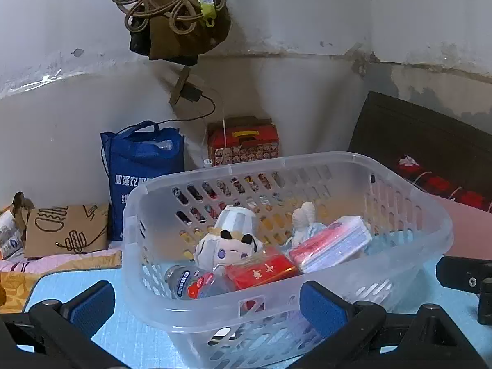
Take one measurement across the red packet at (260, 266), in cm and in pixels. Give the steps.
Real size: about 6.0 cm
Endpoints: (226, 275), (289, 259)
Size in pixels = sqrt((289 - 226)^2 + (275 - 259)^2) = 65 px
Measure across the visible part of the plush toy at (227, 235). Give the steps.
Real size: about 6.6 cm
Endpoints: (197, 245), (257, 226)
Size in pixels = sqrt((257 - 197)^2 + (245 - 226)^2) = 63 px
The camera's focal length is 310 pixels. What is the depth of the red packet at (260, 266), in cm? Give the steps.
Distance = focal length * real size / size in pixels = 310 * 6.0 / 65 = 28.6 cm
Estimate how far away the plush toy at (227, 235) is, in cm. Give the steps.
Distance = focal length * real size / size in pixels = 310 * 6.6 / 63 = 32.5 cm
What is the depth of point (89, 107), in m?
0.889
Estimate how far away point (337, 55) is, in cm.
104.9
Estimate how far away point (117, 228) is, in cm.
98.1
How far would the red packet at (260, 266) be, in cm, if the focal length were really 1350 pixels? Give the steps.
Distance = focal length * real size / size in pixels = 1350 * 6.0 / 65 = 124.6 cm
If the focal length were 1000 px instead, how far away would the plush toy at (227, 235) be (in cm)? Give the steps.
Distance = focal length * real size / size in pixels = 1000 * 6.6 / 63 = 104.8 cm
